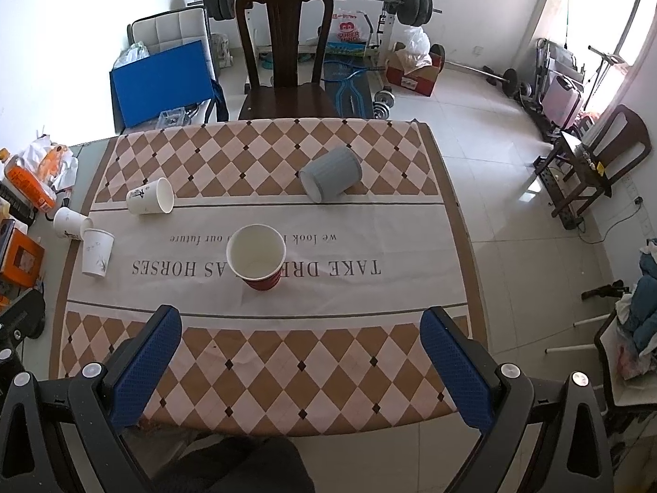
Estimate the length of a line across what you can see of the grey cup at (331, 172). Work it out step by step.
Physical size ≈ 8.5 cm
Edge pixels: (321, 155), (343, 193)
Size in the image = √((343 − 321)² + (193 − 155)²) = 44 px
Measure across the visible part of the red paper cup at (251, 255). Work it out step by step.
Physical size ≈ 9.0 cm
Edge pixels: (226, 249), (284, 263)
Size in the image = √((284 − 226)² + (263 − 249)²) = 60 px
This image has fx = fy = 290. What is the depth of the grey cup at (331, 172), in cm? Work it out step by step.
Depth = focal length × physical size / size in the image = 290 × 8.5 / 44 = 56.0 cm
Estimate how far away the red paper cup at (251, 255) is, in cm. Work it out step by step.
Depth = focal length × physical size / size in the image = 290 × 9.0 / 60 = 43.5 cm
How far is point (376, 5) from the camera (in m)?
1.74
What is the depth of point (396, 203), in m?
0.60
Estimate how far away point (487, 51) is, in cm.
198.4
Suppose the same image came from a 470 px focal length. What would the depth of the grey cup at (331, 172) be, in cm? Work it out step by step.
Depth = focal length × physical size / size in the image = 470 × 8.5 / 44 = 90.8 cm
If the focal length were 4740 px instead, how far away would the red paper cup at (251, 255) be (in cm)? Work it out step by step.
Depth = focal length × physical size / size in the image = 4740 × 9.0 / 60 = 711.0 cm
